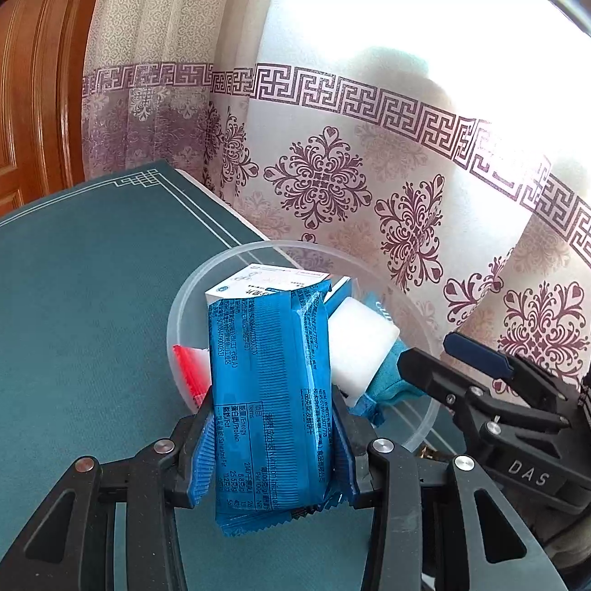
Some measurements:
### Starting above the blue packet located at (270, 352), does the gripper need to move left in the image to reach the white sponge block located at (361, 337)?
no

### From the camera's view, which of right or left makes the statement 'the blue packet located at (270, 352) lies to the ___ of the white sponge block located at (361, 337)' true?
left

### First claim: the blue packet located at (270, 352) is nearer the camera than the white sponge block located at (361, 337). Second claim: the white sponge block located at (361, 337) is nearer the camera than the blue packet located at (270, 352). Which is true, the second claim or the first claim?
the first claim

